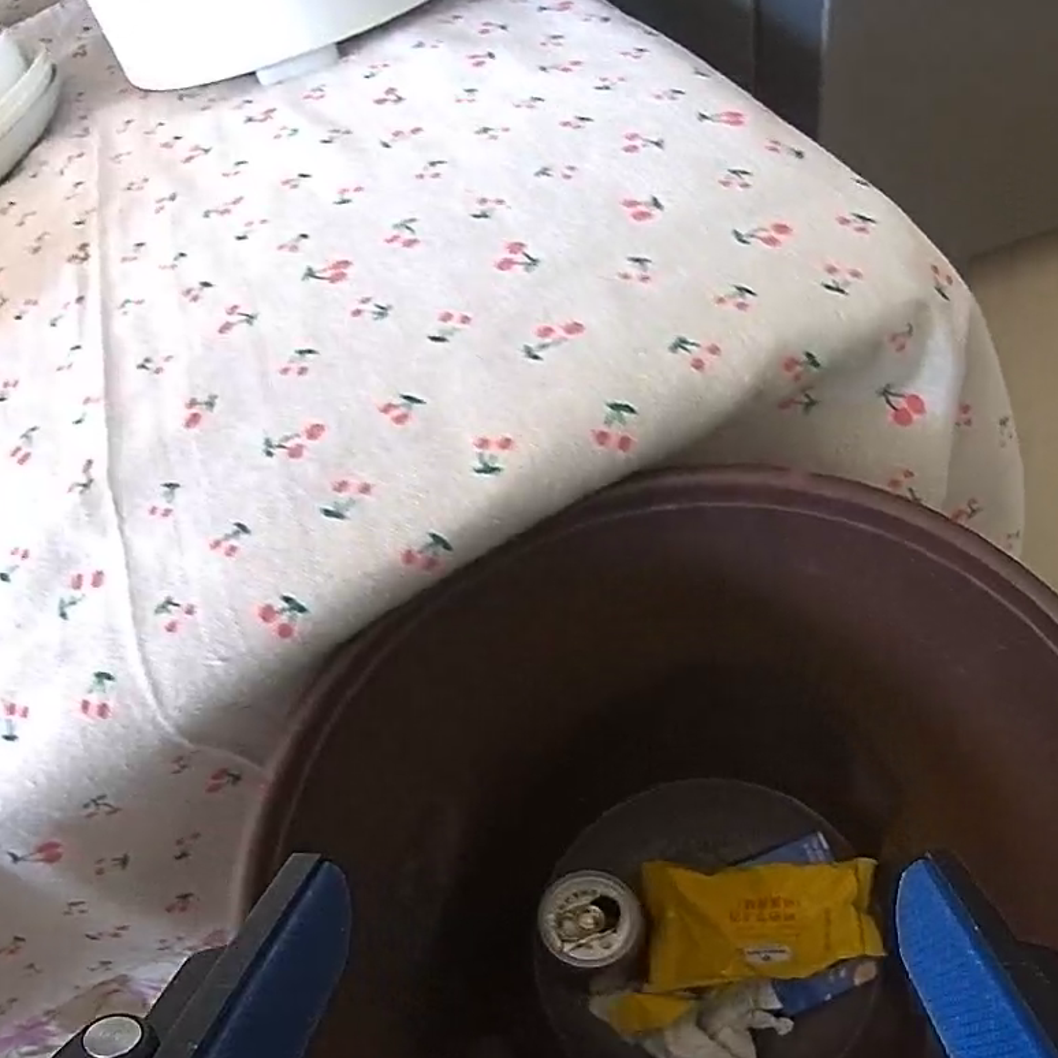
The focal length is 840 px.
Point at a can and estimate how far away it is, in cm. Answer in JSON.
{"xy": [587, 917], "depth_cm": 39.6}
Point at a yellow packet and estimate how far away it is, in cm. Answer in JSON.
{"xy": [738, 923], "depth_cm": 39.1}
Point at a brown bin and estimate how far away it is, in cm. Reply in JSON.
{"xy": [814, 639], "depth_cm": 28.8}
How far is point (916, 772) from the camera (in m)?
0.31
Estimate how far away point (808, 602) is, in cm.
26.9
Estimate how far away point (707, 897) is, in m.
0.39
